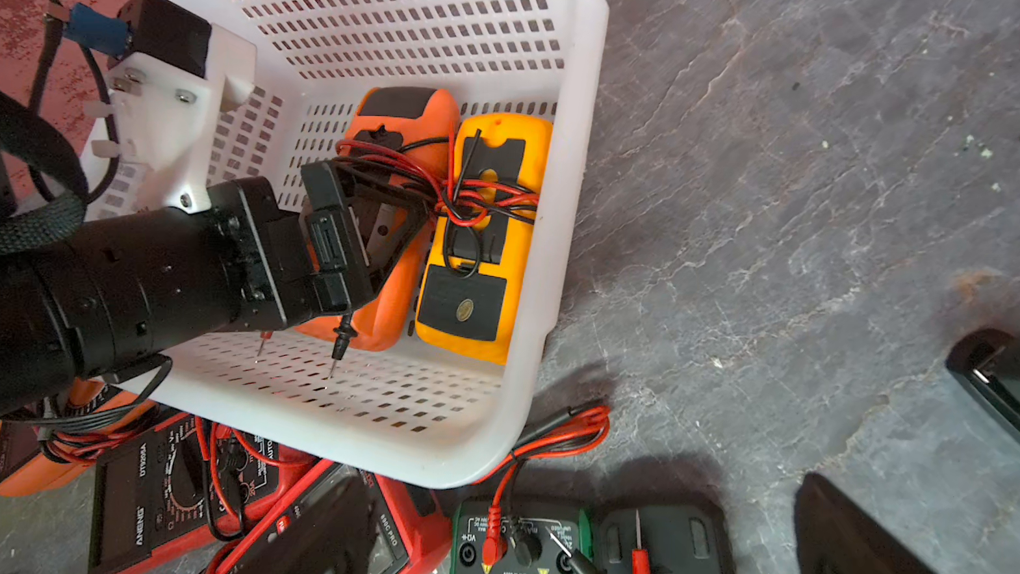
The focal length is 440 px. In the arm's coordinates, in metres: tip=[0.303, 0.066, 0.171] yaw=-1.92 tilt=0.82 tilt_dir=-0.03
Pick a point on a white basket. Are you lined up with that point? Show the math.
White basket: pixel (579, 138)
Spot straight below the gripper: (671, 442)
Error right in the picture ≈ -0.016 m
Error up in the picture ≈ 0.117 m
Picture right, in the arm's axes = (cos(yaw), sin(yaw)) = (cos(-1.92), sin(-1.92)) = (-0.342, -0.940)
Picture up, in the arm's axes = (-sin(yaw), cos(yaw)) = (0.940, -0.342)
Move = error right · picture right + error up · picture up = -0.016 · (-0.342, -0.940) + 0.117 · (0.940, -0.342) = (0.115, -0.025) m
Target = tip + move = (0.303, 0.066) + (0.115, -0.025) = (0.418, 0.041) m
Length of the move = √(0.115² + (-0.025)²) = 0.118 m
Lined up (within 0.02 m)? 0.118 ≥ 0.02, so no
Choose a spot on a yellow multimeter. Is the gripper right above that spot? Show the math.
Yellow multimeter: pixel (494, 292)
Spot straight below the gripper: (671, 442)
Error right in the picture ≈ -0.086 m
Error up in the picture ≈ 0.074 m
Picture right, in the arm's axes = (cos(yaw), sin(yaw)) = (cos(-1.92), sin(-1.92)) = (-0.342, -0.940)
Picture up, in the arm's axes = (-sin(yaw), cos(yaw)) = (0.940, -0.342)
Move = error right · picture right + error up · picture up = -0.086 · (-0.342, -0.940) + 0.074 · (0.940, -0.342) = (0.099, 0.056) m
Target = tip + move = (0.303, 0.066) + (0.099, 0.056) = (0.402, 0.122) m
Length of the move = √(0.099² + 0.056²) = 0.114 m
Lined up (within 0.02 m)? 0.114 ≥ 0.02, so no
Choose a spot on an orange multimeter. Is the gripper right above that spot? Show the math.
Orange multimeter: pixel (392, 305)
Spot straight below the gripper: (671, 442)
Error right in the picture ≈ -0.152 m
Error up in the picture ≈ 0.070 m
Picture right, in the arm's axes = (cos(yaw), sin(yaw)) = (cos(-1.92), sin(-1.92)) = (-0.342, -0.940)
Picture up, in the arm's axes = (-sin(yaw), cos(yaw)) = (0.940, -0.342)
Move = error right · picture right + error up · picture up = -0.152 · (-0.342, -0.940) + 0.070 · (0.940, -0.342) = (0.118, 0.119) m
Target = tip + move = (0.303, 0.066) + (0.118, 0.119) = (0.421, 0.185) m
Length of the move = √(0.118² + 0.119²) = 0.168 m
Lined up (within 0.02 m)? 0.168 ≥ 0.02, so no
